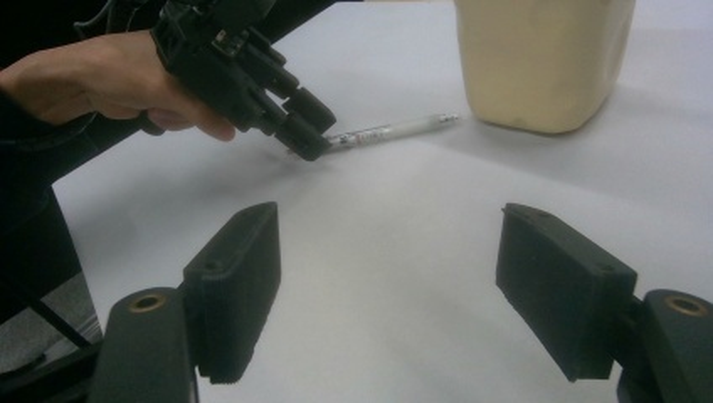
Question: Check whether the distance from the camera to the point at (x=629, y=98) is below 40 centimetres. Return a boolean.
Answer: True

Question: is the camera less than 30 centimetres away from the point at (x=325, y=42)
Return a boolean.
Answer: False

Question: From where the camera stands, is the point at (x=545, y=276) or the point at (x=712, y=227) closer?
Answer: The point at (x=545, y=276).

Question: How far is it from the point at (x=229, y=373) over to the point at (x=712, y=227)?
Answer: 21.8 centimetres.

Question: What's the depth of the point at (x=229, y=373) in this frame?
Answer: 7.0 centimetres.

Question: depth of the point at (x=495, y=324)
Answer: 17.0 centimetres.

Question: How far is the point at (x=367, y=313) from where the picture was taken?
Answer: 19.4 centimetres.

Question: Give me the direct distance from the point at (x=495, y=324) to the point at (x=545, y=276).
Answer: 10.1 centimetres.

